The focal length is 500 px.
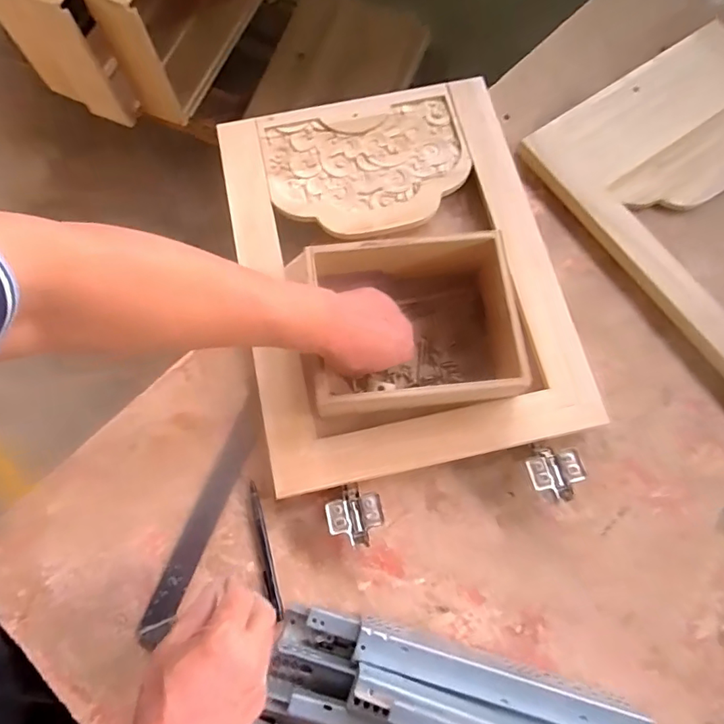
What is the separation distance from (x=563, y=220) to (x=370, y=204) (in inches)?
9.74

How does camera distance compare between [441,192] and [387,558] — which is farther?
[441,192]

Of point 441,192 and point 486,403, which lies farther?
point 441,192

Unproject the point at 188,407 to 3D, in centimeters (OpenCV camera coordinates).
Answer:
(-19.4, 5.1, 55.5)

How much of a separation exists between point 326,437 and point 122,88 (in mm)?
1449

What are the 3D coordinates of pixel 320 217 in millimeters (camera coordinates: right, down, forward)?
(-50, -176, 605)

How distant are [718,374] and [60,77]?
166.8 centimetres

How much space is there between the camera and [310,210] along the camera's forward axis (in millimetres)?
609

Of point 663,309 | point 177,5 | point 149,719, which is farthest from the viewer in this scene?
point 177,5

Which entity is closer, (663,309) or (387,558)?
(387,558)

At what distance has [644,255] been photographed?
0.611 m

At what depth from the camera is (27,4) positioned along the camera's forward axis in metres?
1.144

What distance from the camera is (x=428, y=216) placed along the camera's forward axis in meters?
0.603

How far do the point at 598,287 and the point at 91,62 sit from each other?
1366mm

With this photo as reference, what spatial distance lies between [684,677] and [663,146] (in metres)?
0.608

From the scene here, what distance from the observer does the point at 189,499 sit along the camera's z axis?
0.530 m

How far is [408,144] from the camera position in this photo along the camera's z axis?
63.7cm

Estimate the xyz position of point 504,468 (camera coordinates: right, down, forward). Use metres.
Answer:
(0.155, 0.116, 0.542)

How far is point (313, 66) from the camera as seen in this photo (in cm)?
150.7

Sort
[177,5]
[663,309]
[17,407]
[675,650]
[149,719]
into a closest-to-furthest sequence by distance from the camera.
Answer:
1. [149,719]
2. [675,650]
3. [663,309]
4. [17,407]
5. [177,5]

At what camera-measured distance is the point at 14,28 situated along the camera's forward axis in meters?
1.269

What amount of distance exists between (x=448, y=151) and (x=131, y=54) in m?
1.036

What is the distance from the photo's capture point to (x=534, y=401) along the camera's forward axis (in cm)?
52.5
